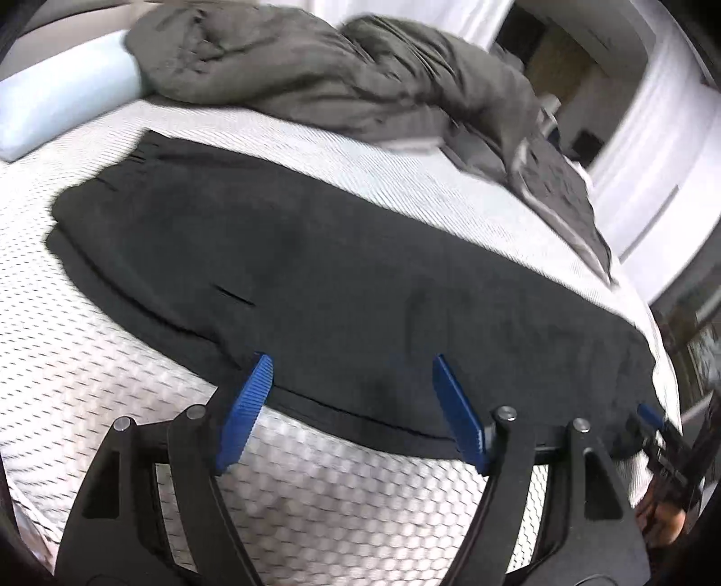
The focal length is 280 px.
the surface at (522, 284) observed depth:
317 millimetres
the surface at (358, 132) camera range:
457 millimetres
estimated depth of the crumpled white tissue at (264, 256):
Can't see any crumpled white tissue
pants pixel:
(343, 289)
